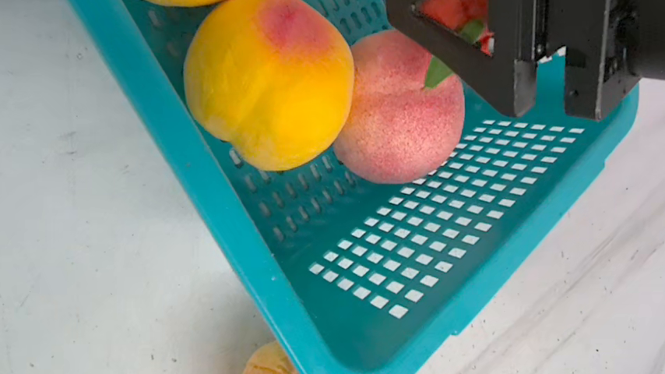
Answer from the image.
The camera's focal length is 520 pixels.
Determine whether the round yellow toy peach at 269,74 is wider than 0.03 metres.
yes
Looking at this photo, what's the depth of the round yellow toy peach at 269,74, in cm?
The camera is 22.2 centimetres from the round yellow toy peach at 269,74.
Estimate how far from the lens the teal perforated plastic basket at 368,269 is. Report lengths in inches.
10.2 inches from the camera.
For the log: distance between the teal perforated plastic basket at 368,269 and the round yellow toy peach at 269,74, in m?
Estimated: 0.101 metres.
